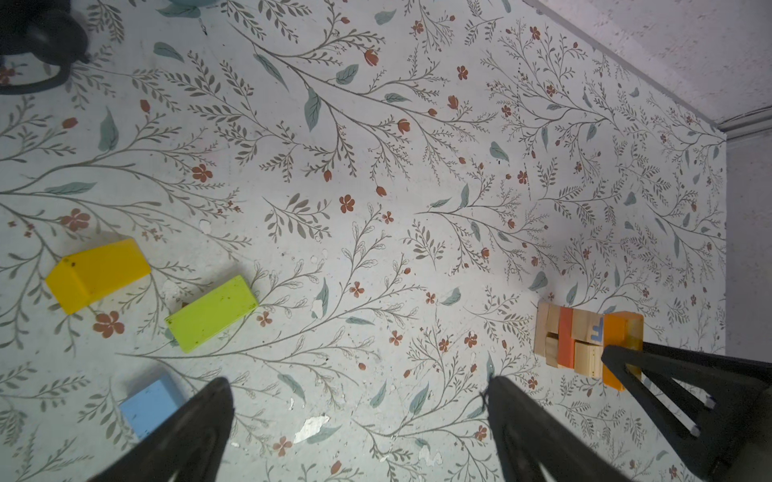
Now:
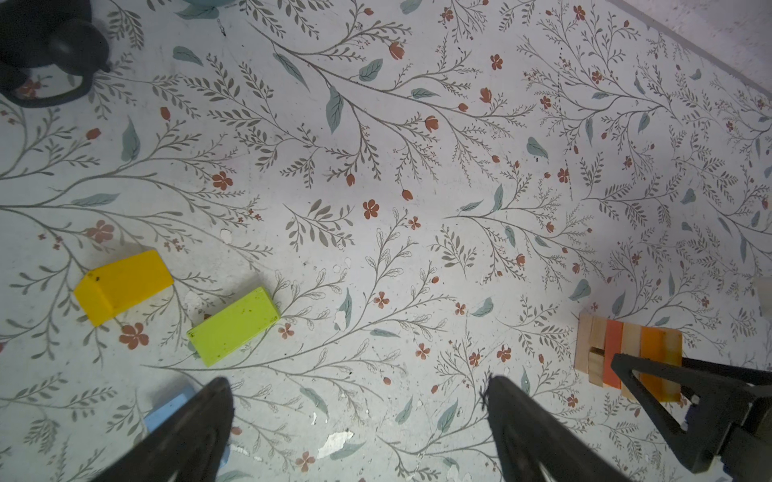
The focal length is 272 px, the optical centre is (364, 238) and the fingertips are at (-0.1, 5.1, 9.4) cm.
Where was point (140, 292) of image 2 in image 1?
[117, 280]
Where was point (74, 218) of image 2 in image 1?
[47, 206]
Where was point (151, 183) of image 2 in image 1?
[130, 173]
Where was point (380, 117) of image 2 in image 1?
[356, 118]
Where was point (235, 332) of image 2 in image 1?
[213, 320]
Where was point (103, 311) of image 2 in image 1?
[78, 299]
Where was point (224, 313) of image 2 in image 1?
[202, 301]
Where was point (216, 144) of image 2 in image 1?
[196, 138]
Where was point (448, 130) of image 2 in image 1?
[419, 133]
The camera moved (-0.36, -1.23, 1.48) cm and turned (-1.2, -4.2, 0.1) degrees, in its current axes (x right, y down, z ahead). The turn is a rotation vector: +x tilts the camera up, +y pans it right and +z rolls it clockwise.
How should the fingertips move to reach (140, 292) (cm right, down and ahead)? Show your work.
In image 1: (117, 280)
Lens distortion: small
With the camera's turn undone = (117, 280) rotated by (1.2, 4.2, -0.1) degrees = (152, 272)
Disparity in y = 272 − 292 = -20 px
Pixels from centre = 272 − 238 = 34 px
Depth = (focal length × move down − pixels from centre × move ahead) ÷ disparity = (272 × (-1.23) − 34 × 1.48) ÷ (-20) = (-334.56 − 50.32) ÷ (-20) = -384.88 ÷ (-20) = 19.2 cm
Right of the camera ≈ -15.7 cm
Down from the camera ≈ 3.6 cm
Offset = (right, down, depth) − fingertips = (-15.7, 3.6, 19.2) − (-0.1, 5.1, 9.4) = (-15.6, -1.5, 9.8) cm
Between the fingers? no
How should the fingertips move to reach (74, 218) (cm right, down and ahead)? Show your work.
In image 1: (47, 206)
Lens distortion: small
With the camera's turn undone = (47, 206) rotated by (1.2, 4.2, -0.1) degrees = (90, 203)
Disparity in x = 90 − 74 = 16 px
Pixels from centre = 90 − 364 = -274 px
Depth = (focal length × move right − pixels from centre × move ahead) ÷ disparity = (272 × (-0.36) − (-274) × 1.48) ÷ 16 = (-97.92 − (-405.52)) ÷ 16 = 307.6 ÷ 16 = 19.2 cm
Right of the camera = (x − centre x) × depth ÷ focal length = (74 − 364) × 19.2 ÷ 272 = -20.5 cm
Down from the camera = (y − centre y) × depth ÷ focal length = (218 − 238) × 19.2 ÷ 272 = -1.4 cm
Offset = (right, down, depth) − fingertips = (-20.5, -1.4, 19.2) − (-0.1, 5.1, 9.4) = (-20.4, -6.5, 9.8) cm
Between the fingers? no
